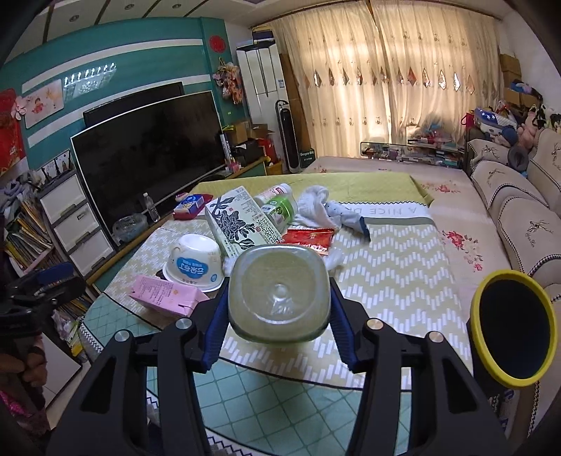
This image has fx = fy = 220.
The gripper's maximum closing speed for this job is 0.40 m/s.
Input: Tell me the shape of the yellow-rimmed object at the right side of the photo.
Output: It is round.
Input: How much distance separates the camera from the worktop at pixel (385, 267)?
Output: ~26.9 cm
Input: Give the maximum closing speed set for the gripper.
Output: The maximum closing speed is 0.40 m/s.
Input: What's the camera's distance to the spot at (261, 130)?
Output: ~235.4 cm
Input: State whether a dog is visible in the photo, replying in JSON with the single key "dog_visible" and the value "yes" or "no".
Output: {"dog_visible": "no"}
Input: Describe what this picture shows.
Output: A black gripper holds a rounded, translucent object in front of a cluttered table in a living room, with a large dark screen, curtains and a patterned sofa around it.
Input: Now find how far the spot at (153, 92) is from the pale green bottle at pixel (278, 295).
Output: ~217.4 cm
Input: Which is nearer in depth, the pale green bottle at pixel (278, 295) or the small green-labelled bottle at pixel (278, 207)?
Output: the pale green bottle
